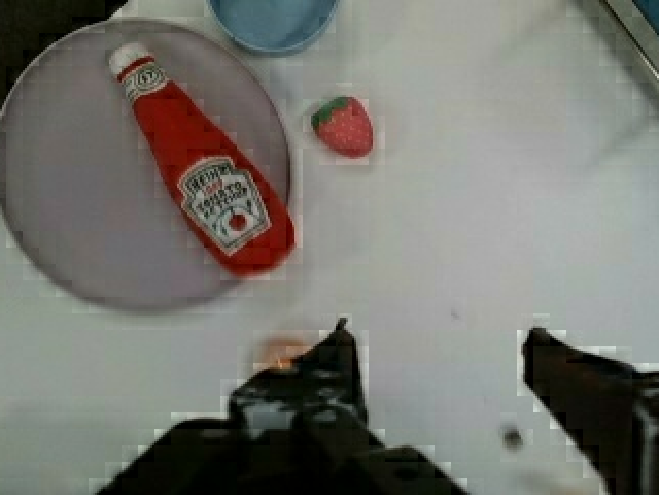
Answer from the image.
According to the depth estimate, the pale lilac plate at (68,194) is 52.9 centimetres from the camera.
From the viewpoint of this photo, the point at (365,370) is 55.7 centimetres away.
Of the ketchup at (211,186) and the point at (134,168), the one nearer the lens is the ketchup at (211,186).
